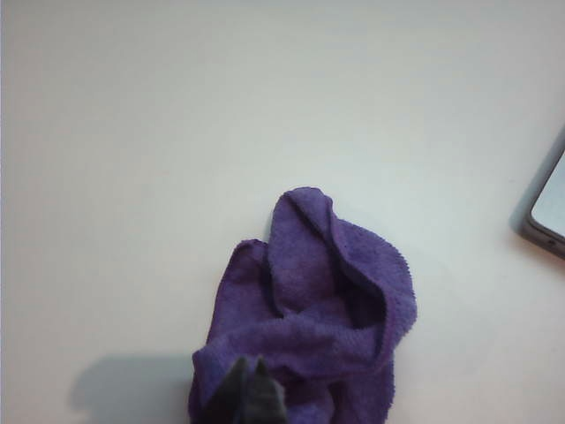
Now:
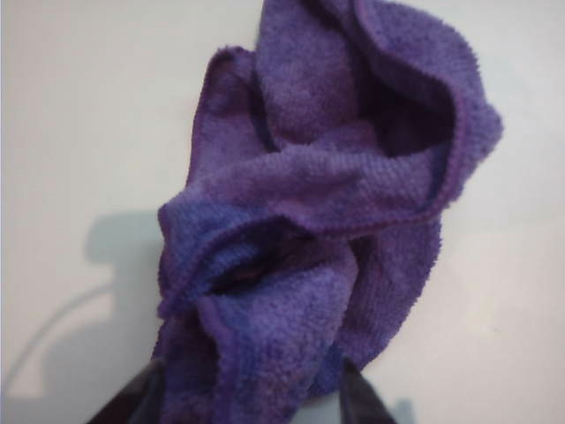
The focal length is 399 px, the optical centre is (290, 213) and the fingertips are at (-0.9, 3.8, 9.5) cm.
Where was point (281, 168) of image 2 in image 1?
[283, 330]
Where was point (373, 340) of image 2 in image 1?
out of view
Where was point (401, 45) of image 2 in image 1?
[359, 253]
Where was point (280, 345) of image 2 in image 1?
out of view
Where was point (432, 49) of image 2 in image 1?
[377, 258]
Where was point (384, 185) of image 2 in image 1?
[348, 347]
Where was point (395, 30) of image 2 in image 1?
[356, 244]
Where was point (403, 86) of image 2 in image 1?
[359, 281]
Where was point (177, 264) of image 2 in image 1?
[208, 398]
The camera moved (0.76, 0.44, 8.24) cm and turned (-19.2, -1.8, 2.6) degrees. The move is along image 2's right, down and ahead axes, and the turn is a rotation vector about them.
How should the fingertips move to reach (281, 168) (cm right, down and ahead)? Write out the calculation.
Match in image 1: (283, 330)
Lens distortion: small
Without the rotation = (283, 330) rotated by (19.2, 1.8, -2.6) degrees = (298, 193)
Parallax in y = 193 − 168 = 25 px
Pixels from centre = 193 − 213 = -20 px
Depth = (focal length × move down − pixels from centre × move ahead) / parallax = (399 × 0.44 − (-20) × 8.24) / 25 = (175.56 − (-164.8)) / 25 = 340.36 / 25 = 13.6 cm
Right of the camera = (x − centre x) × depth / focal length = (281 − 290) × 13.6 / 399 = -0.3 cm
Down from the camera = (y − centre y) × depth / focal length = (168 − 213) × 13.6 / 399 = -1.5 cm
From the fingertips = (right, down, depth) − fingertips = (-0.3, -1.5, 13.6) − (-0.9, 3.8, 9.5) = (0.6, -5.3, 4.1) cm
If I closed now, would that point be between the fingertips? no
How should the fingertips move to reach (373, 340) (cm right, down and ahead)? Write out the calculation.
Match in image 1: out of view, so can't triangulate
Depth by eye ≈ 16.5 cm
Right of the camera = (x − centre x) × depth / focal length = (373 − 290) × 16.5 / 399 = 3.4 cm
Down from the camera = (y − centre y) × depth / focal length = (340 − 213) × 16.5 / 399 = 5.3 cm
From the fingertips = (right, down, depth) − fingertips = (3.4, 5.3, 16.5) − (-0.9, 3.8, 9.5) = (4.3, 1.5, 7.0) cm
If I closed now, would that point be between the fingertips? no
